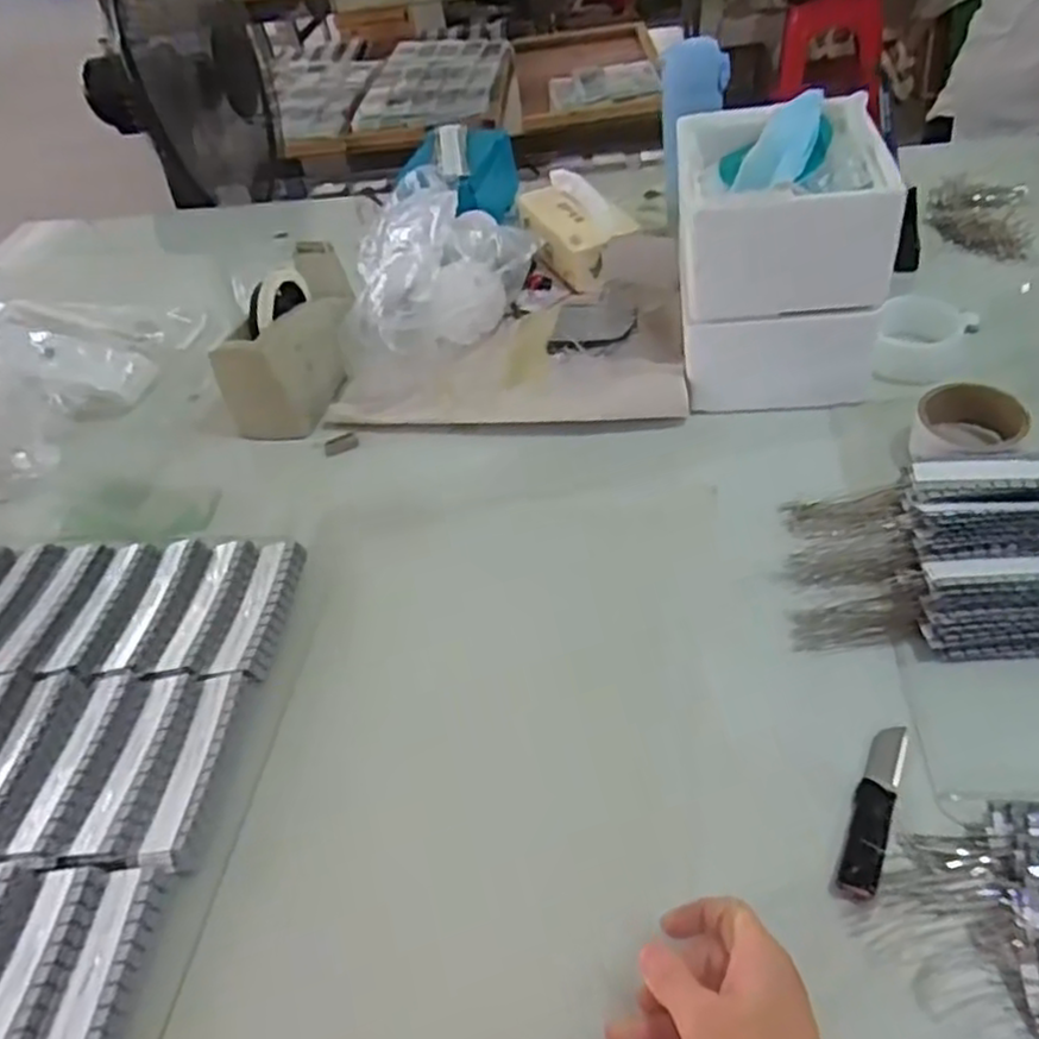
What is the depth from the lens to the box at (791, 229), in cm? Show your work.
Edge pixels: (774, 106), (774, 317)
Real span across the view: about 18.4 cm
Span in pixels = 317 - 106 = 211 px
Focal length: about 820 px
Distance from the camera = focal length * real span / span in pixels = 820 * 18.4 / 211 = 71.5 cm
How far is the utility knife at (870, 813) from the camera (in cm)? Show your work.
Edge pixels: (892, 726), (852, 900)
Real span across the view: about 10.8 cm
Span in pixels = sqrt((892 - 852)^2 + (900 - 726)^2) = 179 px
Distance from the camera = focal length * real span / span in pixels = 820 * 10.8 / 179 = 49.5 cm
